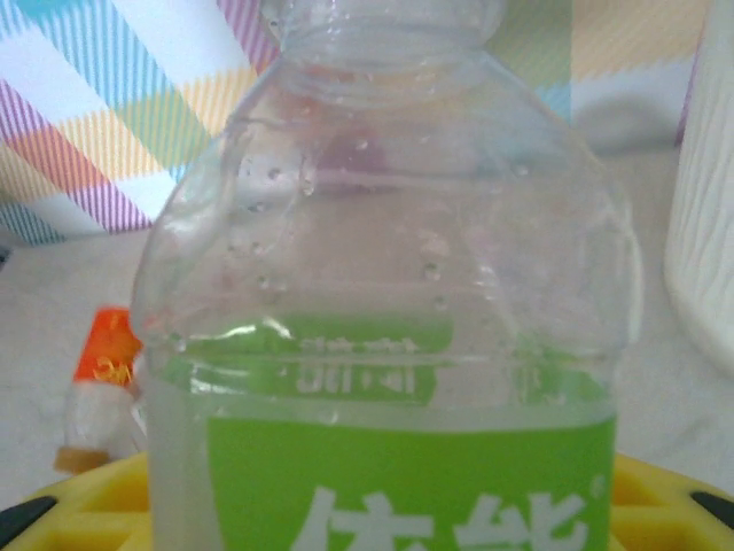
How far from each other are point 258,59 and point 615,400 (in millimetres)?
390

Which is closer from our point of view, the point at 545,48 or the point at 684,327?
the point at 684,327

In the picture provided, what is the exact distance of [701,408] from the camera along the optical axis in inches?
11.07

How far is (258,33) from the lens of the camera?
0.375 m

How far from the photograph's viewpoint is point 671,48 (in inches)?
13.42

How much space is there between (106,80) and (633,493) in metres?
0.519

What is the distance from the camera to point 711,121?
0.202m

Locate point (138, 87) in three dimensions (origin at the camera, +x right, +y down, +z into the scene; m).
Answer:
(-0.218, -0.185, 0.436)

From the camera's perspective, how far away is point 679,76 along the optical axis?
356 millimetres

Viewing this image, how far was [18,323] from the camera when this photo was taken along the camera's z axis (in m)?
0.592

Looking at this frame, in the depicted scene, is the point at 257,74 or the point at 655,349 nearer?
the point at 655,349

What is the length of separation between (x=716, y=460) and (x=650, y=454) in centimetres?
3.3

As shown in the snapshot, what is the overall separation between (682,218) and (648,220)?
0.110 m

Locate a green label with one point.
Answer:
(390, 344)

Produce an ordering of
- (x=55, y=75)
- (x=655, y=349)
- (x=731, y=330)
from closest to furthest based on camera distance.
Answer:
1. (x=731, y=330)
2. (x=655, y=349)
3. (x=55, y=75)

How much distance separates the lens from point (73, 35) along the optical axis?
15.67 inches

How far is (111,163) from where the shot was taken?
530 mm

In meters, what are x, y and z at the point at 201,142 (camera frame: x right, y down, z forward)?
(-0.173, -0.145, 0.485)
